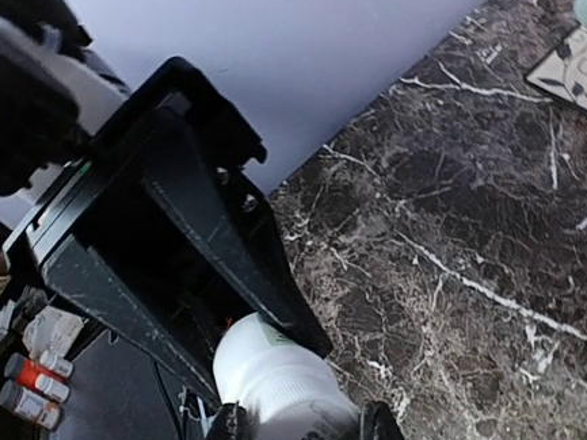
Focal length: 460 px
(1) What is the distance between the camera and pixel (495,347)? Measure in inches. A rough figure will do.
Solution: 14 inches
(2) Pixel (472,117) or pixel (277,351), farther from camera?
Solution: pixel (472,117)
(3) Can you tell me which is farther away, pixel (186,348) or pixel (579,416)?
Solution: pixel (579,416)
